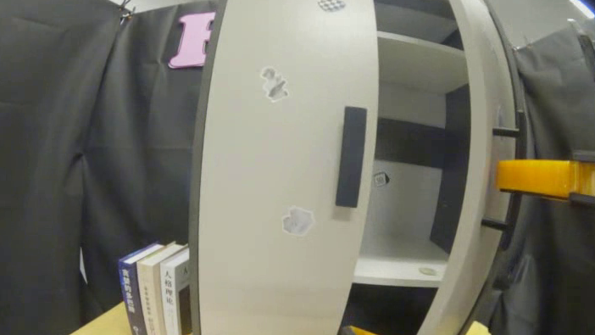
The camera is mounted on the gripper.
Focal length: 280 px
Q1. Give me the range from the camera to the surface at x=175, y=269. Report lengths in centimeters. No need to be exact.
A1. Approx. 48 centimeters

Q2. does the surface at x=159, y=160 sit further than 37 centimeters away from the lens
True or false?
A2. True

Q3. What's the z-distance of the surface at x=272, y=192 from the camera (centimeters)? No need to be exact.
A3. Approx. 40 centimeters

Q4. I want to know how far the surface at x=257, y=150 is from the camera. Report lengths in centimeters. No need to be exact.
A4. Approx. 40 centimeters

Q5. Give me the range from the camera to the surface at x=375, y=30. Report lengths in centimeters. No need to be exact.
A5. Approx. 38 centimeters

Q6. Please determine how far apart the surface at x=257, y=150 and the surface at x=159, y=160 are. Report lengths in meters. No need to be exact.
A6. Approx. 0.66 meters

